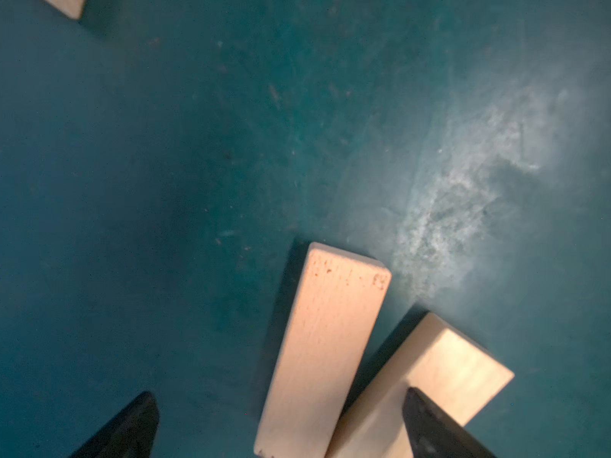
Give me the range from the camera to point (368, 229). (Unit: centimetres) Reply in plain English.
Looks like 10.0 cm.

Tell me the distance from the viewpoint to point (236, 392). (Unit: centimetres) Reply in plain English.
Looks like 11.8 cm.

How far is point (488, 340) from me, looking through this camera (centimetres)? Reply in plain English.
Around 10.9 cm.

